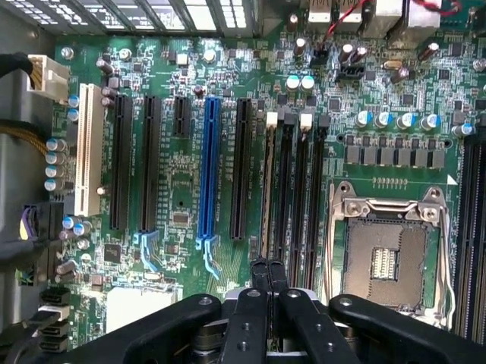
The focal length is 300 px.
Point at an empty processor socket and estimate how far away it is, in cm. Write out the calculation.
Location: (383, 258)
Endpoints: (347, 259), (421, 266)
Span in the image = √((421 − 347)² + (266 − 259)²) = 74 px
Real span ≈ 4.6 cm
Distance from the camera = focal length × real span / span in the image = 300 × 4.6 / 74 = 18.6 cm
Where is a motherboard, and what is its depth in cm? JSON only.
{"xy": [183, 197], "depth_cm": 20.1}
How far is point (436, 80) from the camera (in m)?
0.186
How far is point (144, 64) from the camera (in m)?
0.201
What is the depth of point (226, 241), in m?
0.199
